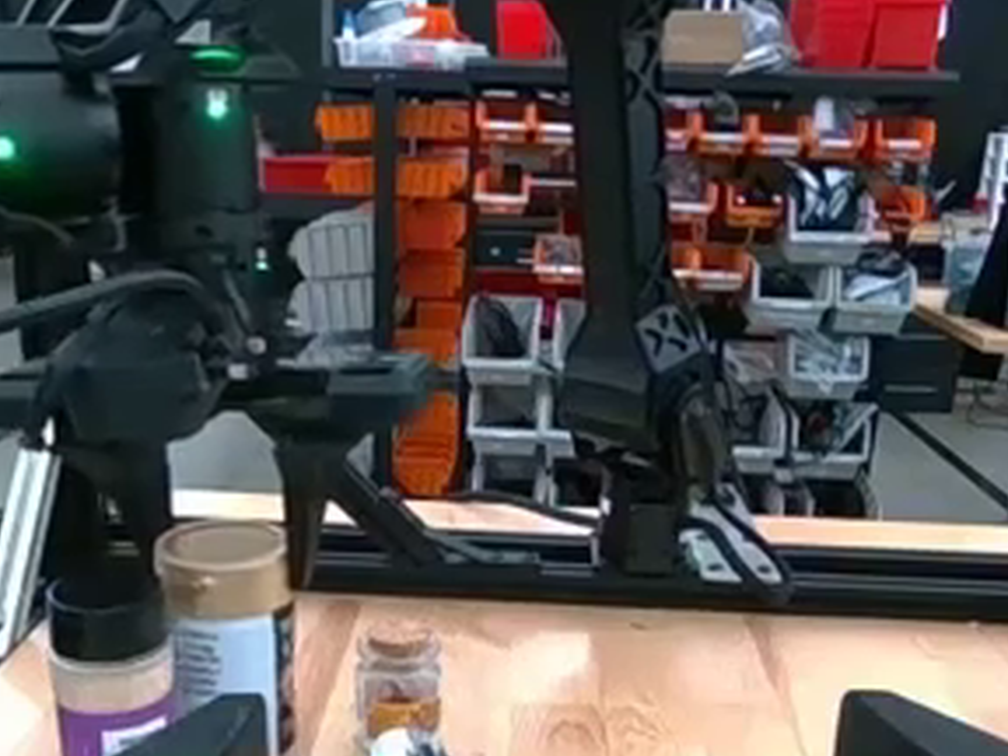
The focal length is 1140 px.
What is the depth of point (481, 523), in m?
0.81
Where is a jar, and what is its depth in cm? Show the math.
Pixel: (232, 642)
Edge pixels: (175, 643), (290, 640)
Apparent size = sqrt((290 - 175)^2 + (643 - 640)^2) = 115 px
True size: about 4.8 cm
Distance from the camera = focal length * true size / apparent size = 1140 * 4.8 / 115 = 47.6 cm
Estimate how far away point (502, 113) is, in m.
2.30
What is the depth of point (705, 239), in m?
2.21
